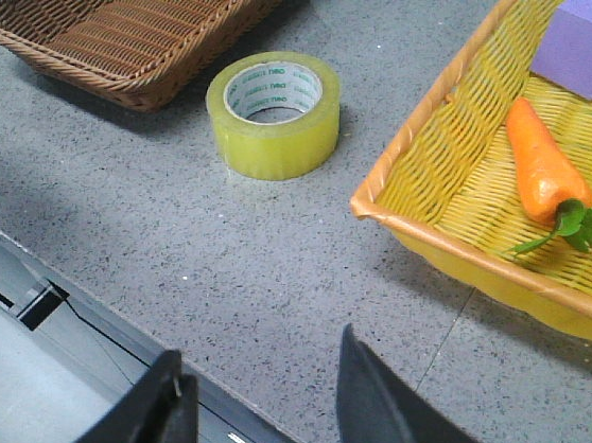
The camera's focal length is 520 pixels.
Determine the axial distance between the fingertips and the tape @ (276, 151).
A: 6 inches B: 12 inches C: 3 inches
-> B: 12 inches
Could you work out how far sideways the hand needs to shift to line up with the yellow basket @ (439, 185)?
A: left: 5 inches B: right: 5 inches
-> B: right: 5 inches
Estimate the left/right move needed to align the gripper with the purple box @ (567, 53).
A: right: 10 inches B: left: 10 inches
-> A: right: 10 inches
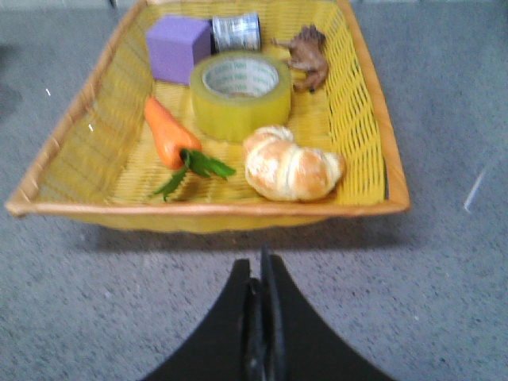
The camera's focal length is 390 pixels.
Determine the axial distance between the fingertips and the yellow tape roll @ (240, 89).
A: 15 inches B: 24 inches C: 37 inches D: 59 inches
-> A: 15 inches
Could you work out how far sideways the hand needs to shift to line up with the purple box @ (178, 44)?
A: left: 3 inches B: right: 3 inches
-> A: left: 3 inches
Estimate the left/right move needed to align the gripper with the yellow basket @ (96, 172).
A: right: 6 inches B: left: 6 inches
-> B: left: 6 inches
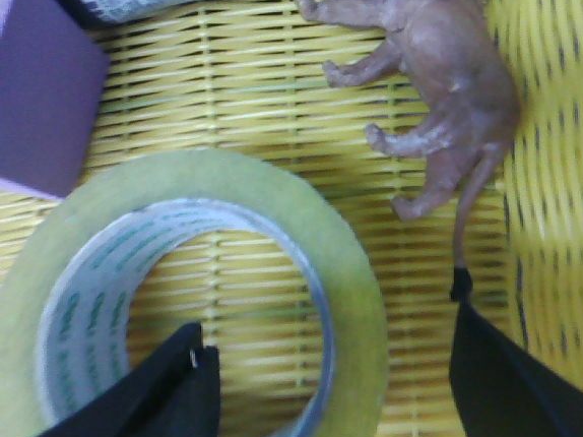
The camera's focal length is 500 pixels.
Determine the axial distance between the fingertips and the purple box @ (53, 68).
A: 3 inches B: 1 inch
-> A: 3 inches
Could you work out how far sideways the hand needs to shift to line up with the tape @ (75, 276)?
A: left: 3 inches B: right: 3 inches
-> A: left: 3 inches
Estimate the left/right move needed to align the gripper with the yellow basket @ (219, 73).
A: left: 2 inches B: right: 2 inches
-> A: left: 2 inches
